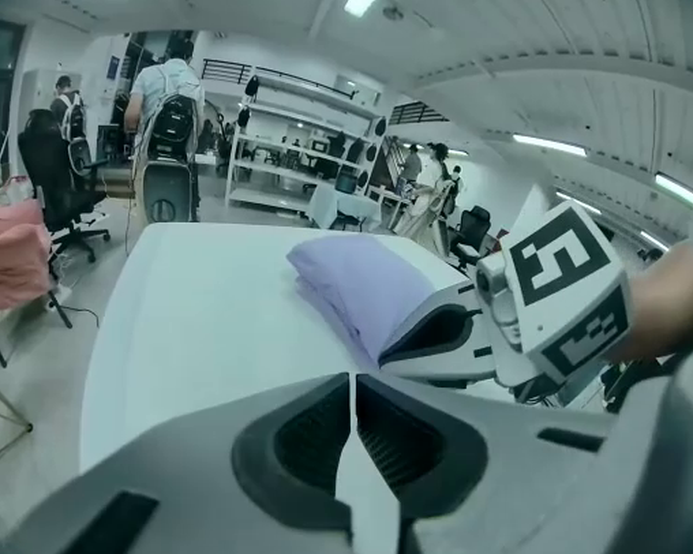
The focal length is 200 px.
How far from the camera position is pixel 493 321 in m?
0.129

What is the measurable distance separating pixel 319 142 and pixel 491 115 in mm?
3187

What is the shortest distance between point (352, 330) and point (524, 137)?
13.199 ft

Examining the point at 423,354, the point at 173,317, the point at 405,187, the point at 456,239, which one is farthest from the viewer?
the point at 405,187

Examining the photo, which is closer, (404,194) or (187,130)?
(187,130)

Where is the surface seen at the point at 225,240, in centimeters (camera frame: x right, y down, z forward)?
(-23.2, -6.9, 36.3)

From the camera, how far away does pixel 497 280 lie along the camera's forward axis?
126 mm

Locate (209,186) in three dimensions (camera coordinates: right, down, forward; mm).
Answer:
(-2472, -1626, 3156)

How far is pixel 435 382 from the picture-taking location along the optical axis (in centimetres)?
14.6

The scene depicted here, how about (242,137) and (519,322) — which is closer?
(519,322)

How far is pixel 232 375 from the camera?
0.554ft

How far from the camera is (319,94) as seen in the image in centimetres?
224.9

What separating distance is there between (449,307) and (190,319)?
0.880ft

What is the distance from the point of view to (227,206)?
8.645 feet

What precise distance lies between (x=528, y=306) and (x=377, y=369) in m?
0.173

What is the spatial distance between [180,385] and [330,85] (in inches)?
380.41

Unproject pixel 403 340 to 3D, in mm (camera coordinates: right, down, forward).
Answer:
(53, 59, 184)

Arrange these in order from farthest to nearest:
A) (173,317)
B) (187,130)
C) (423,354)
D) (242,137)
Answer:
(242,137) → (187,130) → (173,317) → (423,354)

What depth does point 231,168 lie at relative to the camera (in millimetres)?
2388

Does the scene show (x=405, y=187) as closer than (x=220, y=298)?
No

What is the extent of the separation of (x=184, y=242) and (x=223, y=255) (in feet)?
0.279

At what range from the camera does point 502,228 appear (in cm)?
431.7

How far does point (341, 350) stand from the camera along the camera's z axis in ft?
0.789
